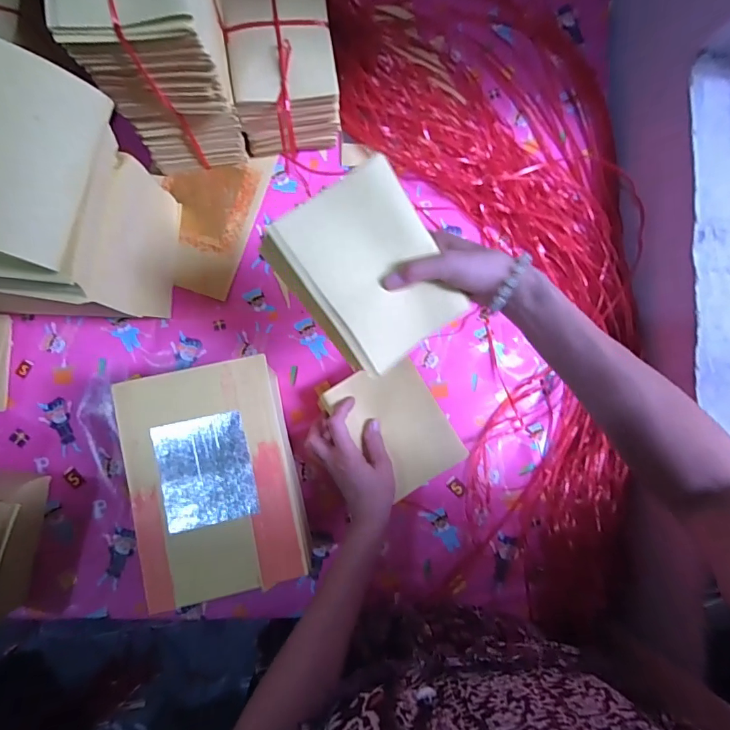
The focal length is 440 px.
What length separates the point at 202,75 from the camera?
0.432m

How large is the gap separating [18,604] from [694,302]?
2.861ft

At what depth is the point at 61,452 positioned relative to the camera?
56.3cm

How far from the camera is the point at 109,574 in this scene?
558mm

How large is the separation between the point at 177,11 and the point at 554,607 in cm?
75.5

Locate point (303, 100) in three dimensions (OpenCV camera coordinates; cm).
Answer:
(-7.1, -30.4, 50.9)

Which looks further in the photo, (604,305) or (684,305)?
(604,305)

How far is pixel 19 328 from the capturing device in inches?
22.53

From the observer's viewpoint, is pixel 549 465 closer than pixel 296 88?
No

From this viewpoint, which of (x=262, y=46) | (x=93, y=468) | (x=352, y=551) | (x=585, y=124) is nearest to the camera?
(x=352, y=551)

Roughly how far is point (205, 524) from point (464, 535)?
13.17 inches

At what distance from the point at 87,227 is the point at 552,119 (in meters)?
0.632

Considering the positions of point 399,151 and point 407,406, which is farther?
point 399,151

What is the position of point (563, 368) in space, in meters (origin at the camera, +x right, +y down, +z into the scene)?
(0.172, 0.003, 0.383)

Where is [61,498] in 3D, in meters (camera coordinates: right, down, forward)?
(-0.385, 0.169, 0.561)

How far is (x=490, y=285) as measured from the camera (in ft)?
1.273

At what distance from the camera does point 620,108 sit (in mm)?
652

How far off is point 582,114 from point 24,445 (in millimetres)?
895

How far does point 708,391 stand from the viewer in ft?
1.623

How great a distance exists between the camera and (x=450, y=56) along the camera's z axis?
640mm

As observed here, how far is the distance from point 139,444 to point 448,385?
0.387m

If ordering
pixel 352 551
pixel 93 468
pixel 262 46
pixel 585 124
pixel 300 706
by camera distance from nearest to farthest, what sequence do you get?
pixel 300 706
pixel 352 551
pixel 262 46
pixel 93 468
pixel 585 124

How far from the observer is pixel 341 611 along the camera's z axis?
415 mm
